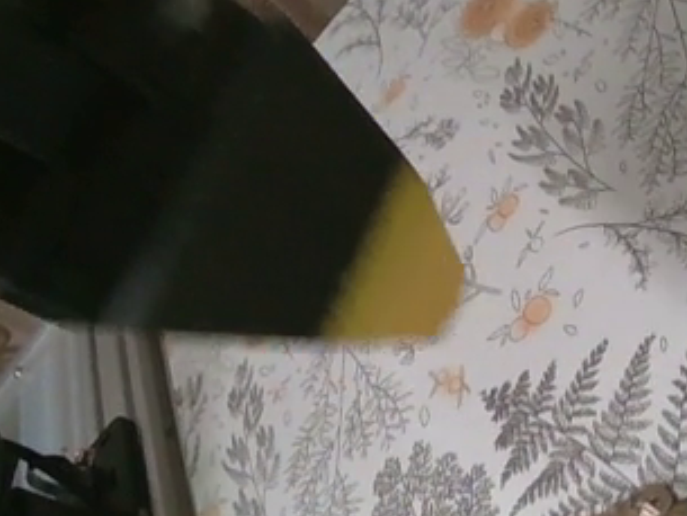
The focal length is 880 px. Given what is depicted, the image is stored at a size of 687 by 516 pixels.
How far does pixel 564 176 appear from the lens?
0.350 metres

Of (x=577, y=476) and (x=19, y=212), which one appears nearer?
(x=19, y=212)

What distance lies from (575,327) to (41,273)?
209 millimetres

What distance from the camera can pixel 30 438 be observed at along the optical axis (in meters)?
0.626

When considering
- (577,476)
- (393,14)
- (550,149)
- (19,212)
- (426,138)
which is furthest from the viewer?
(393,14)

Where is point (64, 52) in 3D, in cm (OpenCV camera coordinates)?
(-4.3, -3.2, 14.0)

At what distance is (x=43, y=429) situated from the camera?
0.616 metres

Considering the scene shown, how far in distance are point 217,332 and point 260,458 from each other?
10.90 inches

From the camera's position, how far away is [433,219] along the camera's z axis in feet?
0.533

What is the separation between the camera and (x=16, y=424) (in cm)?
65.6

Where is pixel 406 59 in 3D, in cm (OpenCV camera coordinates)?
(3.5, -10.8, 48.7)

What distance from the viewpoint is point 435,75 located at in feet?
1.499

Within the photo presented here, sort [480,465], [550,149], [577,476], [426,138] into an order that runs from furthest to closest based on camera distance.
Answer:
[426,138] → [550,149] → [480,465] → [577,476]

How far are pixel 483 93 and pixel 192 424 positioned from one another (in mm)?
230

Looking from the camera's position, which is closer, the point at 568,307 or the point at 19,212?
the point at 19,212

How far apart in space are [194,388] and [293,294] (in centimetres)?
35.3

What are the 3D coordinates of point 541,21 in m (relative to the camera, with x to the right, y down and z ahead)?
(0.093, -0.110, 0.411)

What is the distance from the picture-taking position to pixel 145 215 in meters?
0.148

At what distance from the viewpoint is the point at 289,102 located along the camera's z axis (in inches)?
5.85

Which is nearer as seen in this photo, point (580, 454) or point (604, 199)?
point (580, 454)

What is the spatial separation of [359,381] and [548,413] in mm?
107

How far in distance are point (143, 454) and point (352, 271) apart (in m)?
0.373

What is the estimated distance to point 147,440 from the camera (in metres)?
0.494
